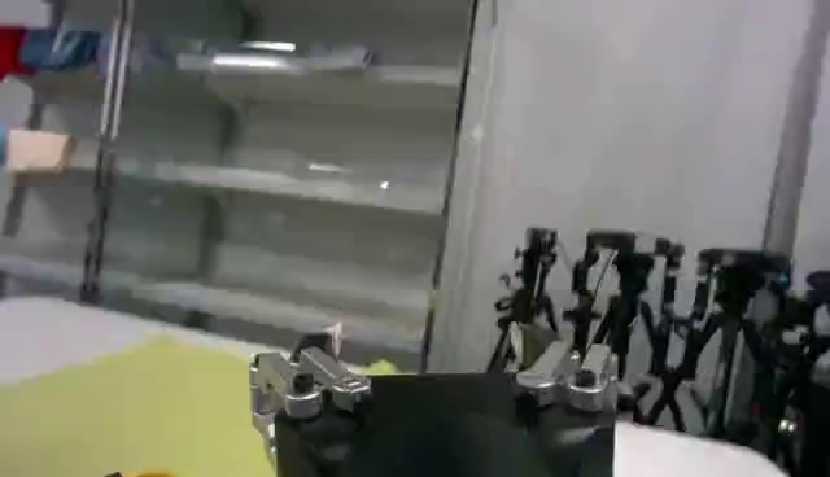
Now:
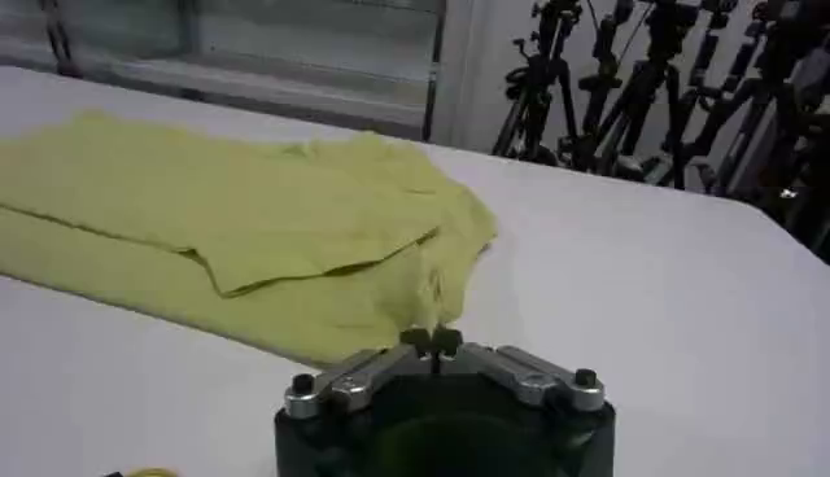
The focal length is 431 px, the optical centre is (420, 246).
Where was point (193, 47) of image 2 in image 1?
[209, 271]
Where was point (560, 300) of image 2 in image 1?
out of view
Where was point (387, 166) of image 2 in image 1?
hidden
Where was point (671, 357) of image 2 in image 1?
out of view
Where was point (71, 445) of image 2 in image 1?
out of view
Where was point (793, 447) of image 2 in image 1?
out of view
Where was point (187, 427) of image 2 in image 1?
out of view
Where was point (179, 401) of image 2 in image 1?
out of view
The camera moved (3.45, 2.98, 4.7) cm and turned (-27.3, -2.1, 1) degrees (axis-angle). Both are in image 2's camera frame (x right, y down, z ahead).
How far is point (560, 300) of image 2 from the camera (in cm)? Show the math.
In image 1: out of view, so can't triangulate
Estimated depth ≈ 31.1 cm
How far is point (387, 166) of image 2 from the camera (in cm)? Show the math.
In image 1: hidden, so can't triangulate
Estimated depth ≈ 49.5 cm
